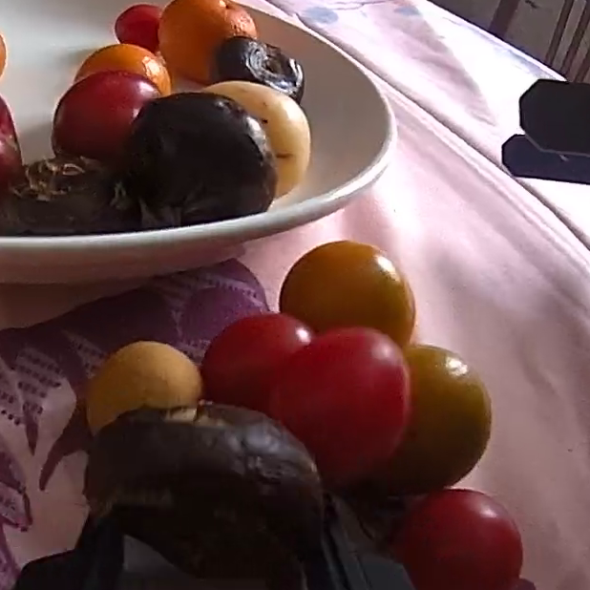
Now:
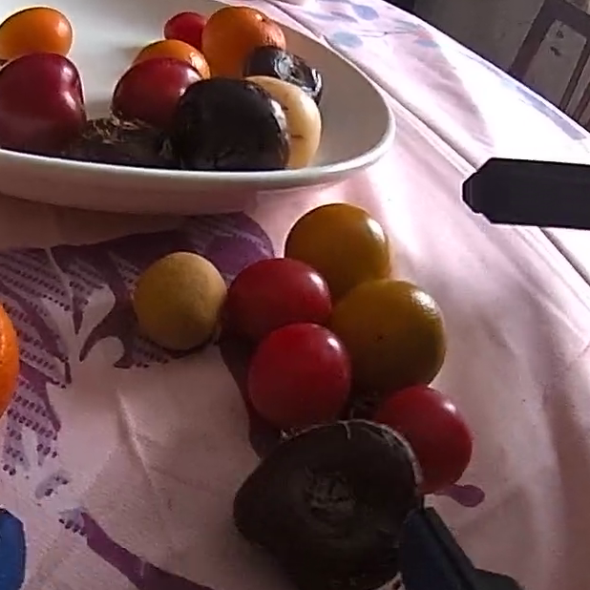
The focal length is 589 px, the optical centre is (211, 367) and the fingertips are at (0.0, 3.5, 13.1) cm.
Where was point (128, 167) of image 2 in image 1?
[70, 236]
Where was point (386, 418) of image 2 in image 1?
[426, 534]
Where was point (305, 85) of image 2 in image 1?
[284, 80]
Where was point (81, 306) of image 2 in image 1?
[35, 416]
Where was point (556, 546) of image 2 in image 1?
out of view
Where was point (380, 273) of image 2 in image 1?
[401, 331]
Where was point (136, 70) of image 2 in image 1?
[79, 89]
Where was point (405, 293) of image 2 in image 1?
[436, 363]
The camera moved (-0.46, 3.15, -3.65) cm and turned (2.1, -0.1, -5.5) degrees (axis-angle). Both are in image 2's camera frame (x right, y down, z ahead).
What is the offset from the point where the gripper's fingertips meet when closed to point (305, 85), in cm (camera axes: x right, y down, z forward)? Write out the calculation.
Same point in image 1: (284, 80)
Lens distortion: too large to triangulate
Depth by eye ≈ 27.0 cm
Right of the camera ≈ 4.8 cm
Down from the camera ≈ -14.2 cm
From the fingertips = (right, down, depth) − fingertips = (4.8, -14.2, 27.0) − (0.0, 3.5, 13.1) = (4.8, -17.7, 13.9) cm
Is that point where the fingertips would close? no
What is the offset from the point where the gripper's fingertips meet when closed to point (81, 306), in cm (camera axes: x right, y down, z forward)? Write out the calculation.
Same point in image 1: (35, 416)
Lens distortion: small
Corrected for the turn = (35, 416) rotated by (-2.1, 0.1, 5.5) degrees = (31, 421)
Parallax in y = 421 − 306 = 115 px
Pixels from centre = 421 − 367 = 54 px
Depth = (focal length × move down − pixels from centre × move ahead) / parallax = (589 × 3.15 − 54 × (-3.65)) / 115 = (1855.35 − (-197.1)) / 115 = 2052.45 / 115 = 17.8 cm
Right of the camera = (x − centre x) × depth / focal length = (81 − 211) × 17.8 / 589 = -3.9 cm
Down from the camera = (y − centre y) × depth / focal length = (306 − 367) × 17.8 / 589 = -1.8 cm
From the fingertips = (right, down, depth) − fingertips = (-3.9, -1.8, 17.8) − (0.0, 3.5, 13.1) = (-3.9, -5.3, 4.7) cm
Is that point where the fingertips would close? no
